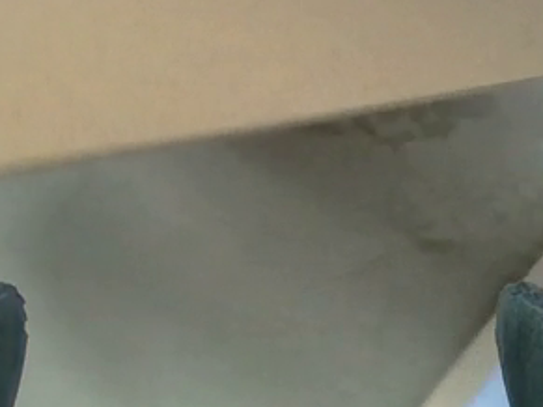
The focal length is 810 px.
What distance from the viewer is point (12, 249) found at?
0.476 metres

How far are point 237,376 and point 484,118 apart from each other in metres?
0.194

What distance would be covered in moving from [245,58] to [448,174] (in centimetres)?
23.9

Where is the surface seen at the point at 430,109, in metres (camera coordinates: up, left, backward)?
(0.053, -0.089, -0.457)

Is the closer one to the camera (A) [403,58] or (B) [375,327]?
(A) [403,58]

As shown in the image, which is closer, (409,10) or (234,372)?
(409,10)

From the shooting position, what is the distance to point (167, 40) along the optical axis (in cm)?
22.6

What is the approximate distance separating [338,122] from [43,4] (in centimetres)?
25.6

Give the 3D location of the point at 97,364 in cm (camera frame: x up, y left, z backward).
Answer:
(-8.7, 9.3, -43.4)

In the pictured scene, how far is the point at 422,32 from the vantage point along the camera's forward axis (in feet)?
0.855

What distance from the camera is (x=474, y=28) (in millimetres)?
272

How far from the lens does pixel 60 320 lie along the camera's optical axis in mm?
450

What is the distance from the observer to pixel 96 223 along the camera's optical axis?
1.545 ft

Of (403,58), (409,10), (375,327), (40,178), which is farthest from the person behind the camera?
(40,178)

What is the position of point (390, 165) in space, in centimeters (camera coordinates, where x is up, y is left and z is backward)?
(2.1, -6.6, -44.8)

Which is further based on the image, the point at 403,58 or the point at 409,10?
the point at 409,10

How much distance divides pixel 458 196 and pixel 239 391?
0.504ft

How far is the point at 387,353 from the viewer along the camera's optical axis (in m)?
0.407

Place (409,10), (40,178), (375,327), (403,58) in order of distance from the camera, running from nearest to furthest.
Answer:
(403,58)
(409,10)
(375,327)
(40,178)

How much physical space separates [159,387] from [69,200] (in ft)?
0.424

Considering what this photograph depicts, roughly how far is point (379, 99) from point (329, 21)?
0.147 ft

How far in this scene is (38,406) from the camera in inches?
17.01

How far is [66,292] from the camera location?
1.497ft
